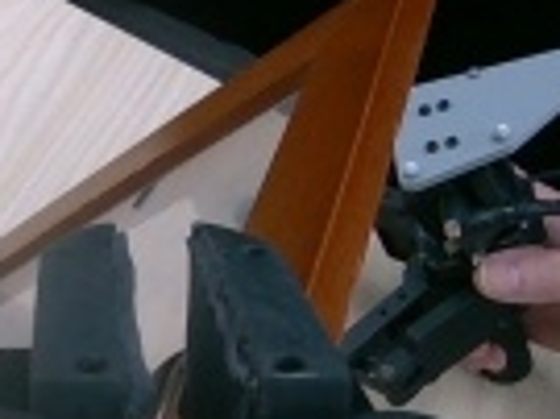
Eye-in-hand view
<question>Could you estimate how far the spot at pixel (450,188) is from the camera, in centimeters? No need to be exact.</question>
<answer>Roughly 37 cm</answer>
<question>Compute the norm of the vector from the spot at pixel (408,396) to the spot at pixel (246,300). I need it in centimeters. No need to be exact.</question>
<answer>Roughly 31 cm</answer>
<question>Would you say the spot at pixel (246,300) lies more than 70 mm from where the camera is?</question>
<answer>Yes</answer>
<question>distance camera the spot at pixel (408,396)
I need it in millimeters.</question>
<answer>Roughly 389 mm</answer>
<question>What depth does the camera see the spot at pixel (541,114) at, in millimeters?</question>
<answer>Roughly 358 mm</answer>
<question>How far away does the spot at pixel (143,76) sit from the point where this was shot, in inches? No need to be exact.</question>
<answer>Roughly 21 in</answer>
